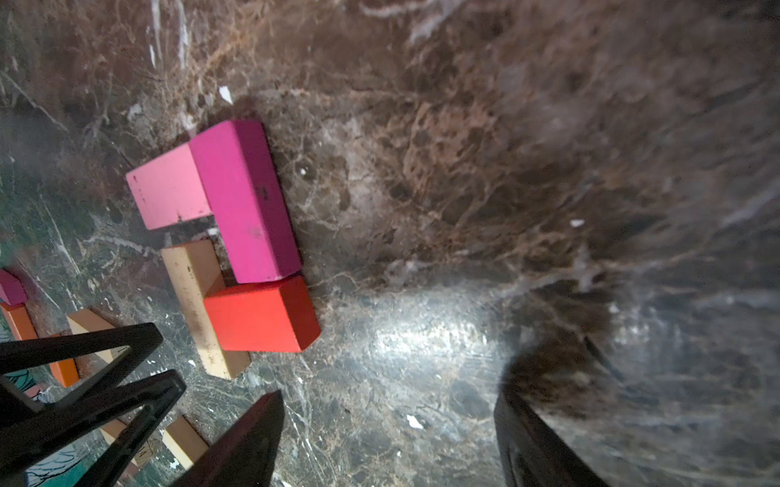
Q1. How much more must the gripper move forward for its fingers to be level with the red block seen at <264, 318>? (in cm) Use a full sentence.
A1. Looking down the gripper's axis, the fingertips are behind the red block seen at <264, 318> by 3.6 cm.

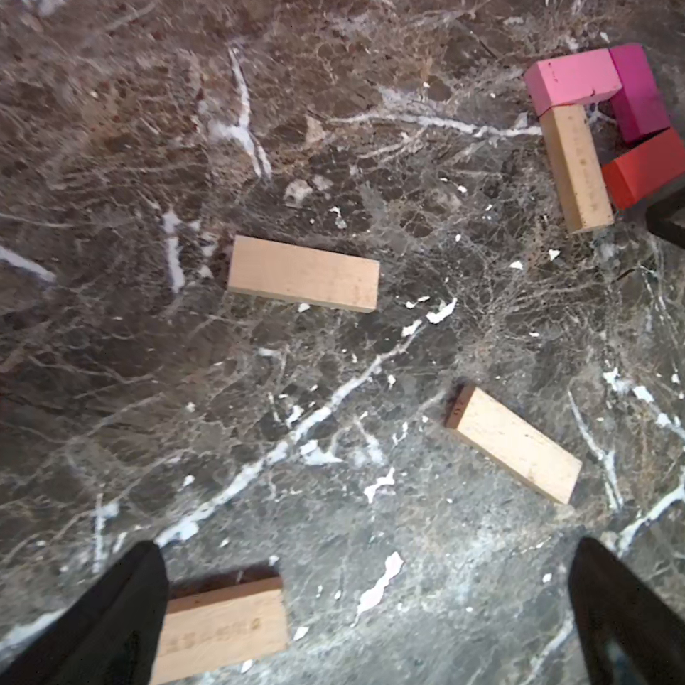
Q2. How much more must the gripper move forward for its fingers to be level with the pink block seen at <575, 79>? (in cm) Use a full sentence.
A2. Looking down the gripper's axis, the fingertips are behind the pink block seen at <575, 79> by 27.2 cm.

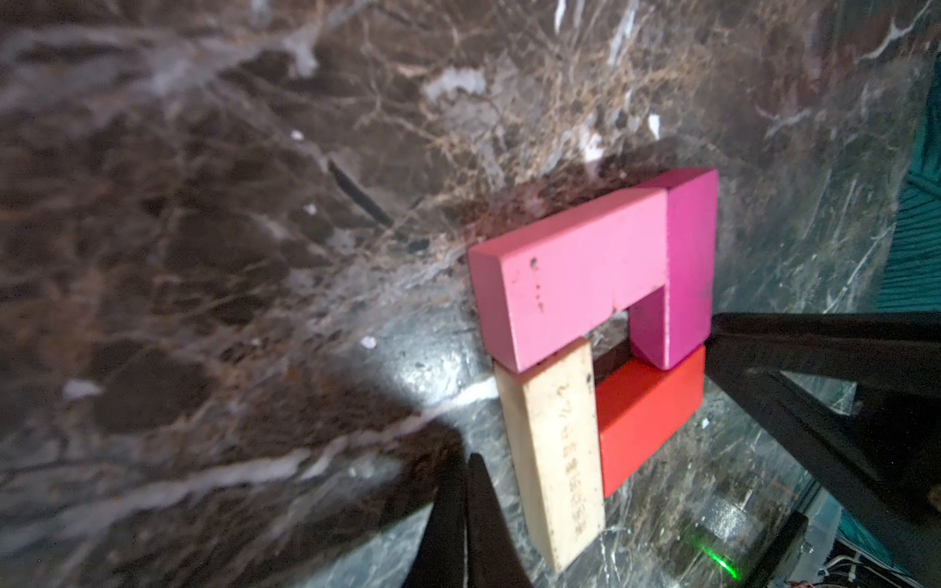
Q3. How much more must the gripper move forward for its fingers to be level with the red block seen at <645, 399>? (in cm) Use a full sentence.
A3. Looking down the gripper's axis, the fingertips are behind the red block seen at <645, 399> by 2.2 cm.

